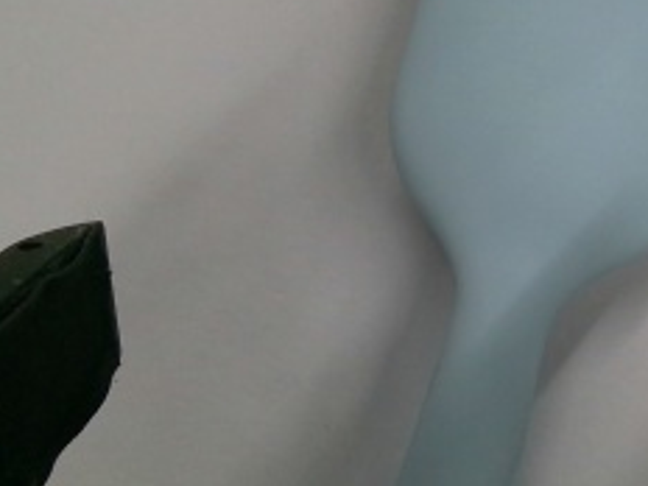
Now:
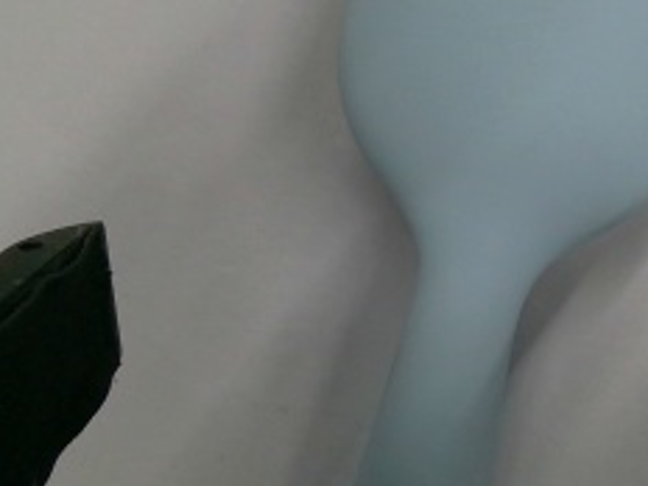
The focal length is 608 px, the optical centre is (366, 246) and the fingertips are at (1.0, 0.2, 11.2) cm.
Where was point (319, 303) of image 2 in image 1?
[361, 327]
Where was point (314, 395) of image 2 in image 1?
[352, 412]
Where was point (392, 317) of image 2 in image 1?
[427, 343]
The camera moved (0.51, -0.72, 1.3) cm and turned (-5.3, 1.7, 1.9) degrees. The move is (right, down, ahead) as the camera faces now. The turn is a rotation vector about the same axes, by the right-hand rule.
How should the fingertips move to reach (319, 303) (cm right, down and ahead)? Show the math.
Same point in image 1: (361, 327)
Lens distortion: small
Without the rotation = (361, 327) rotated by (5.3, -1.7, -1.9) degrees = (345, 271)
Disparity in y = 271 - 303 = -32 px
Pixels from centre = 271 - 246 = 25 px
Depth = (focal length × move down - pixels from centre × move ahead) / disparity = (608 × (-0.72) - 25 × 1.3) / (-32) = (-437.76 - 32.5) / (-32) = -470.26 / (-32) = 14.7 cm
Right of the camera = (x - centre x) × depth / focal length = (319 - 366) × 14.7 / 608 = -1.1 cm
Down from the camera = (y - centre y) × depth / focal length = (303 - 246) × 14.7 / 608 = 1.4 cm
Offset = (right, down, depth) - fingertips = (-1.1, 1.4, 14.7) - (1.0, 0.2, 11.2) = (-2.1, 1.2, 3.5) cm
Between the fingers? no
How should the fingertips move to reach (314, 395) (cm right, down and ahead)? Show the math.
Same point in image 1: (352, 412)
Lens distortion: small
Without the rotation = (352, 412) rotated by (5.3, -1.7, -1.9) degrees = (339, 354)
Disparity in y = 354 - 395 = -41 px
Pixels from centre = 354 - 246 = 108 px
Depth = (focal length × move down - pixels from centre × move ahead) / disparity = (608 × (-0.72) - 108 × 1.3) / (-41) = (-437.76 - 140.4) / (-41) = -578.16 / (-41) = 14.1 cm
Right of the camera = (x - centre x) × depth / focal length = (314 - 366) × 14.1 / 608 = -1.2 cm
Down from the camera = (y - centre y) × depth / focal length = (395 - 246) × 14.1 / 608 = 3.5 cm
Offset = (right, down, depth) - fingertips = (-1.2, 3.5, 14.1) - (1.0, 0.2, 11.2) = (-2.2, 3.3, 2.9) cm
Between the fingers? no
